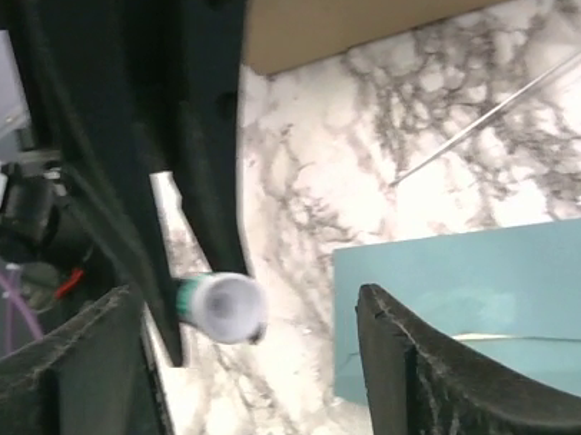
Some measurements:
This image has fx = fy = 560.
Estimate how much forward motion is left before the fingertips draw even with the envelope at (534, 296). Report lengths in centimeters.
14.6 cm
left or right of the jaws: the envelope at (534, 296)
right
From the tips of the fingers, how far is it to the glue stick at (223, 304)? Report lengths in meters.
0.010 m
